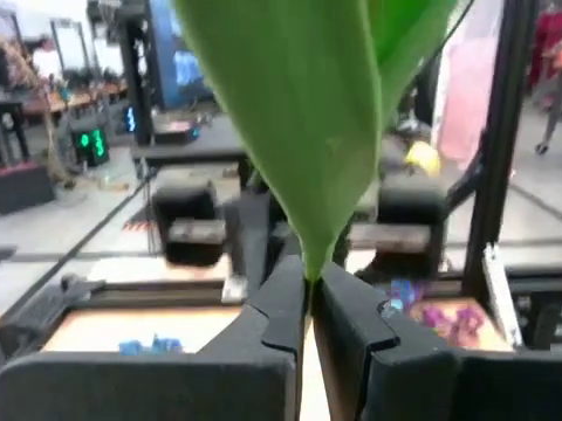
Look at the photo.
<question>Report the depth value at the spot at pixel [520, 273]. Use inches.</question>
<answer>About 27.8 in.</answer>
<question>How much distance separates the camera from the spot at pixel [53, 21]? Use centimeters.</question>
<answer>About 430.4 cm from the camera.</answer>
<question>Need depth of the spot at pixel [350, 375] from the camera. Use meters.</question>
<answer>0.070 m.</answer>
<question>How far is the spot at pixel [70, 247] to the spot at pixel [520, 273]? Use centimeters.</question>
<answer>Around 300.4 cm.</answer>
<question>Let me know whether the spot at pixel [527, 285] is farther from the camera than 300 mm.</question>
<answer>Yes.</answer>
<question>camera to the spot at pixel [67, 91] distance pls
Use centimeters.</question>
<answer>About 435.1 cm.</answer>
